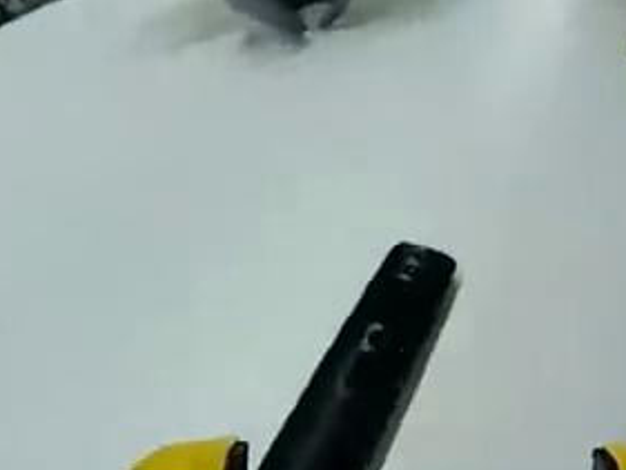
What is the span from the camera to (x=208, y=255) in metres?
0.270

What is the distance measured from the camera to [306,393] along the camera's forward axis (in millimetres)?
193

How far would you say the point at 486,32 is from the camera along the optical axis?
1.797 feet

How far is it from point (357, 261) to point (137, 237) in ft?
0.458

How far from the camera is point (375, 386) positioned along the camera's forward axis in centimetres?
18.8

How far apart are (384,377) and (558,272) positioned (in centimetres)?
12.8

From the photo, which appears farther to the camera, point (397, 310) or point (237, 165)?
point (237, 165)

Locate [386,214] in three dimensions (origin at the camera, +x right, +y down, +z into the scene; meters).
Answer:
(0.045, -0.012, 0.289)

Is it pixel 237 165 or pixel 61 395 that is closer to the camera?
pixel 61 395

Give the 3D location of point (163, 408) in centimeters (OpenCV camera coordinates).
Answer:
(-7.2, 7.9, 20.0)

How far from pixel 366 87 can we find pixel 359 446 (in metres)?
0.332

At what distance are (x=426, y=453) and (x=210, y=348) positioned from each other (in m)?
0.112

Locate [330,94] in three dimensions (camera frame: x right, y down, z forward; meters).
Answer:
(0.013, -0.125, 0.410)

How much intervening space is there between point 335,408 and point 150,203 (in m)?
0.195

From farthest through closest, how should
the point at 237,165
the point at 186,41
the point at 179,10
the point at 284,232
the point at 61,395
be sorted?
the point at 179,10
the point at 186,41
the point at 237,165
the point at 284,232
the point at 61,395

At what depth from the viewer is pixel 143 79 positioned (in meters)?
0.458

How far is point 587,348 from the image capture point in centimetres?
20.5

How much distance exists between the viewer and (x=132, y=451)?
18.5 cm

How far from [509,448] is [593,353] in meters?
0.073

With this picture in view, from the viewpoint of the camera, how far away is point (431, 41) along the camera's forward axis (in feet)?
1.680

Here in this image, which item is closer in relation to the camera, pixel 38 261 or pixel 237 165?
pixel 38 261

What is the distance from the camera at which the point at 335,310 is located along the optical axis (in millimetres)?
237

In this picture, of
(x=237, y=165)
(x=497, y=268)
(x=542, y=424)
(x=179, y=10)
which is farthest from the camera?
(x=179, y=10)
